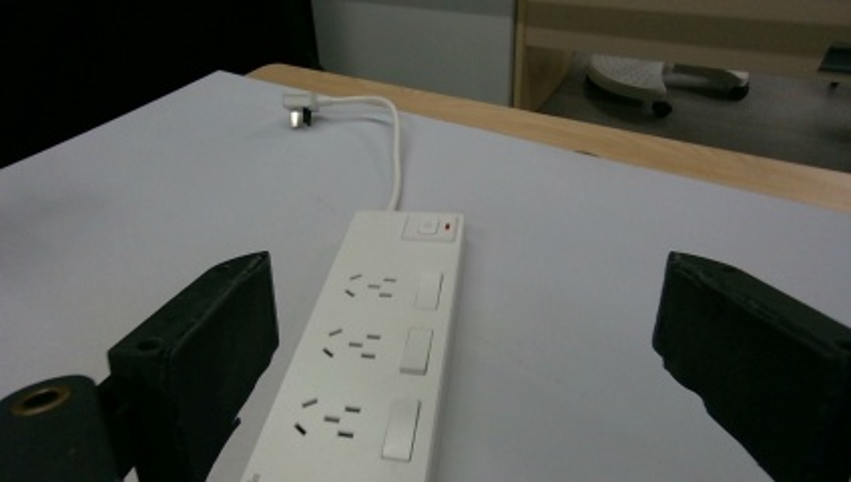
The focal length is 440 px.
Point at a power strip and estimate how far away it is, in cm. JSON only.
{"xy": [350, 430], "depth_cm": 21.0}
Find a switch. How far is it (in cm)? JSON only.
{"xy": [398, 450], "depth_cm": 20.0}
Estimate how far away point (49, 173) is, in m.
0.47
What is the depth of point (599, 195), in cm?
36.4
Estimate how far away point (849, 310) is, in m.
0.26
